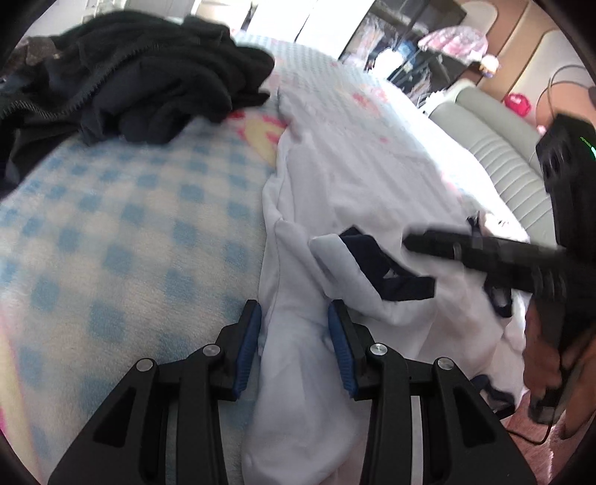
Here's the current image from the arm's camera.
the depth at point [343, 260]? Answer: 11.8 centimeters
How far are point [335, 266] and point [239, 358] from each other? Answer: 6.8 centimeters
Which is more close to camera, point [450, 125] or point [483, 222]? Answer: point [483, 222]
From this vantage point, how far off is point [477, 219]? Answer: 36.1 centimeters
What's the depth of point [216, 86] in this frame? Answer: 15.4 centimeters
